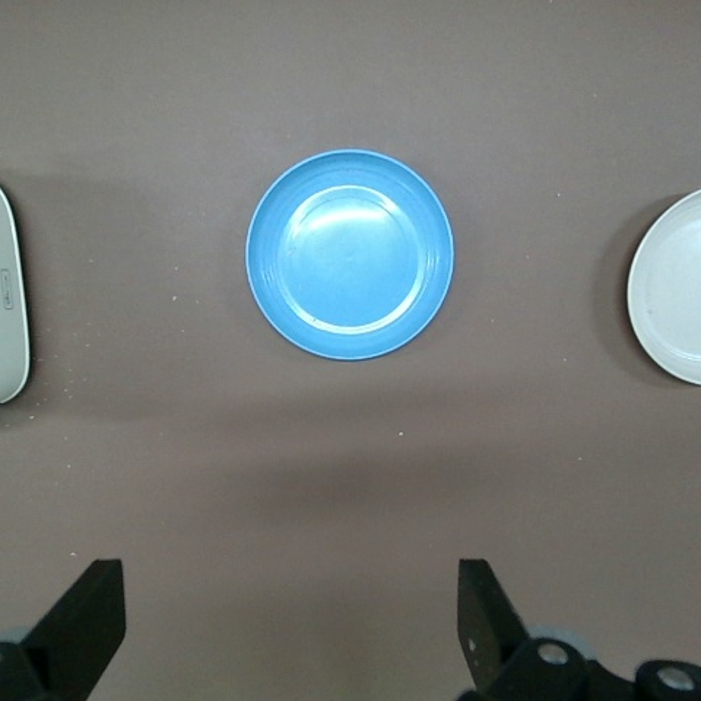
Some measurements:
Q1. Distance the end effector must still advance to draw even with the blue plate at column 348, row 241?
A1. Approximately 406 mm.

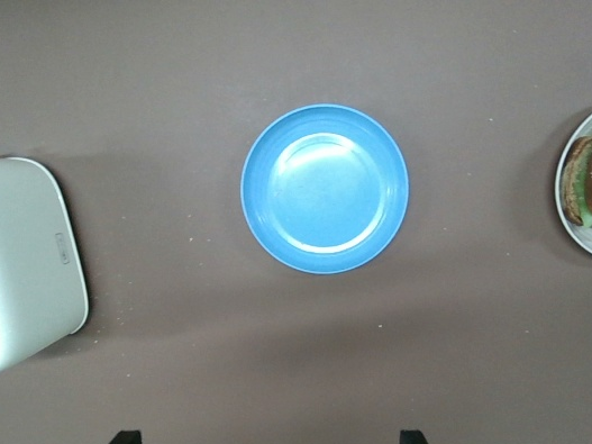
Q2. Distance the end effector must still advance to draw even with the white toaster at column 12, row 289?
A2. Approximately 275 mm.

